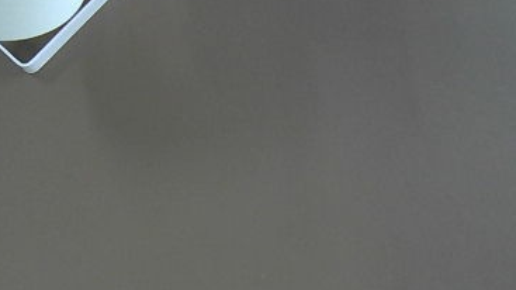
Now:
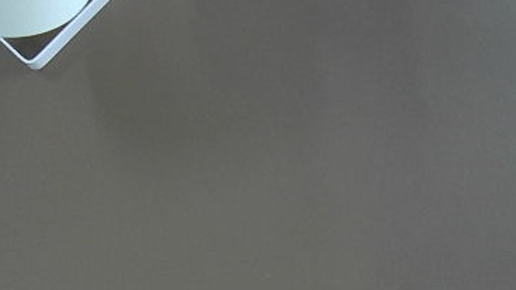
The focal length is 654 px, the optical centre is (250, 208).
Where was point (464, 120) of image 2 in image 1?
[457, 121]
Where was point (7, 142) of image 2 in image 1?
[3, 146]
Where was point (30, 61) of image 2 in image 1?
[25, 64]
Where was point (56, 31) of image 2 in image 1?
[51, 35]
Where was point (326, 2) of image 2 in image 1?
[320, 4]
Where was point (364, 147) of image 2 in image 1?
[358, 148]
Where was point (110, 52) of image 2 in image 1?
[105, 56]
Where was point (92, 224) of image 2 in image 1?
[87, 226]
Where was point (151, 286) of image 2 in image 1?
[146, 288]
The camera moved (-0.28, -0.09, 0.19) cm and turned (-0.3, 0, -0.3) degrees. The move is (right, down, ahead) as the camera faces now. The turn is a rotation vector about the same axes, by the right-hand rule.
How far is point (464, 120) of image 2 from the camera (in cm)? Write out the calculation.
In image 1: (457, 121)
Lens distortion: small
With the camera's turn undone = (457, 121) rotated by (0.3, 0, 0.3) degrees = (458, 119)
Shift in x = 458 - 464 = -6 px, too small to triangulate
Depth by eye ≈ 36.7 cm
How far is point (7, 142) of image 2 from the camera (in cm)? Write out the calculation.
In image 1: (3, 146)
Lens distortion: small
With the camera's turn undone = (3, 146) rotated by (0.3, 0, 0.3) degrees = (3, 141)
Shift in x = 3 - 7 = -4 px, too small to triangulate
Depth by eye ≈ 34.7 cm
